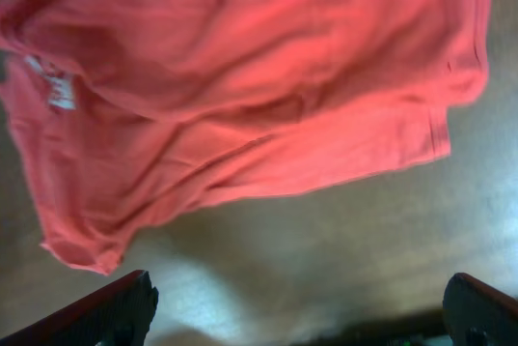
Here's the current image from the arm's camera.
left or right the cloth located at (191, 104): left
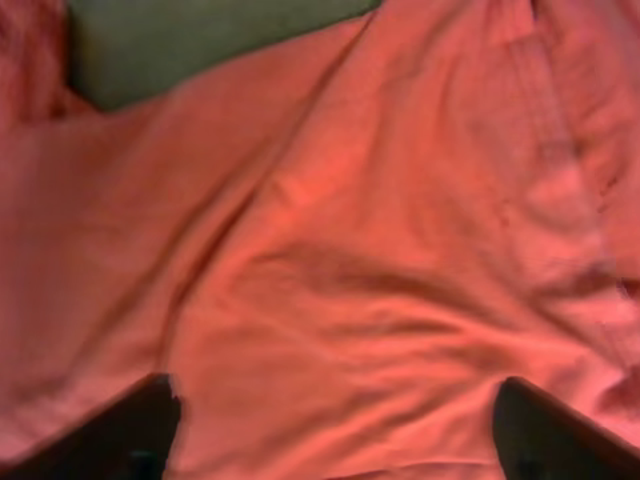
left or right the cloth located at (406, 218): right
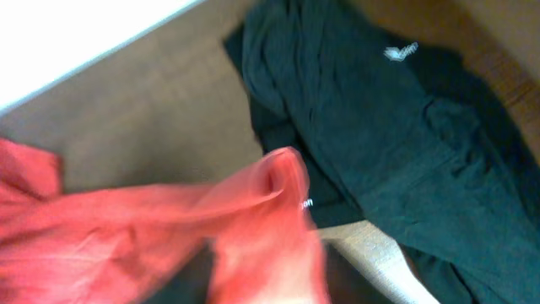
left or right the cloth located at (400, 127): right
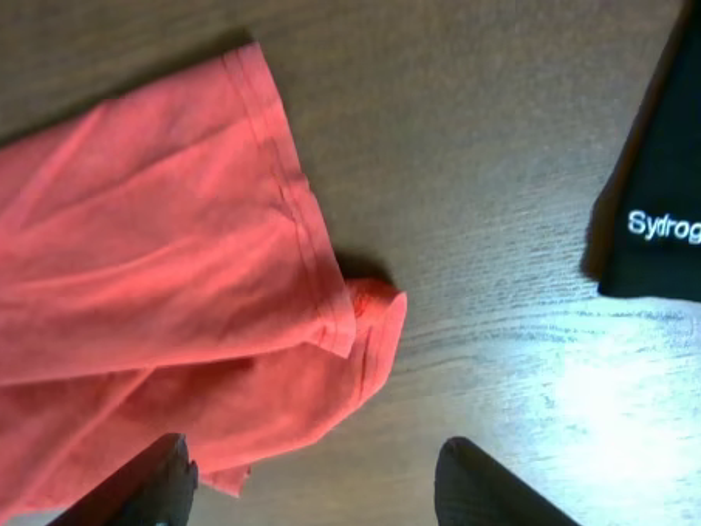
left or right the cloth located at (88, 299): left
